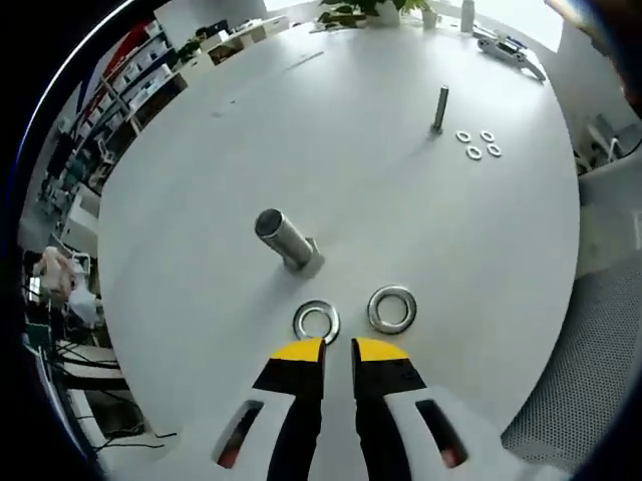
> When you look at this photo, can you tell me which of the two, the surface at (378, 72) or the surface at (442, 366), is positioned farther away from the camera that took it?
the surface at (378, 72)
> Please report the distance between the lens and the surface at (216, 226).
approximately 19.8 centimetres
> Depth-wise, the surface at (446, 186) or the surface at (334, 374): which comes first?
the surface at (334, 374)
